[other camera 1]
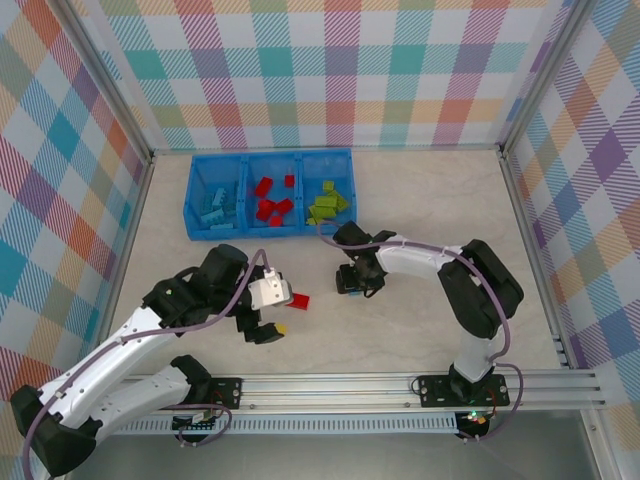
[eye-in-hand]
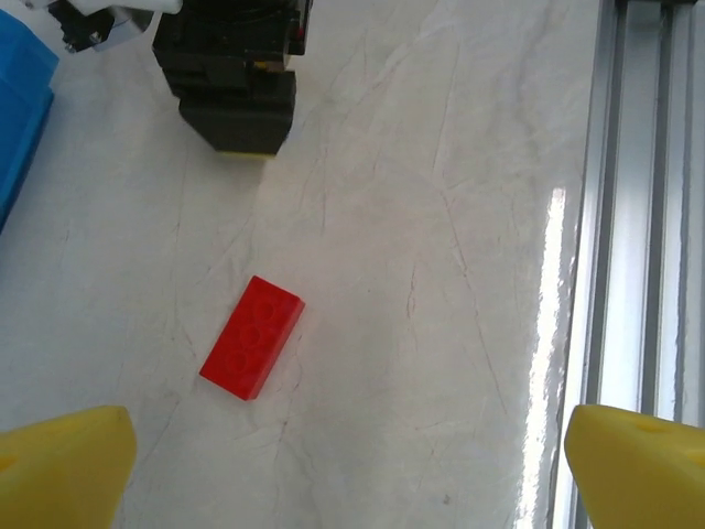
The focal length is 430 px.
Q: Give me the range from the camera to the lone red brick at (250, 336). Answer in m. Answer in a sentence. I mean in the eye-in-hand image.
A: The lone red brick at (250, 336) sits about 0.244 m away.
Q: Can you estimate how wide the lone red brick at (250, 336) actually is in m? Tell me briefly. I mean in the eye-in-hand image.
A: 0.035 m or so.
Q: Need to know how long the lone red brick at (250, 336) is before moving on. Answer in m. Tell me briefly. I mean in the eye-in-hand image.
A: Approximately 0.063 m.
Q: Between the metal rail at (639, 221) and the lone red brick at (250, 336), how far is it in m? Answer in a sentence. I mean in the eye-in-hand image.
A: That's roughly 0.244 m.
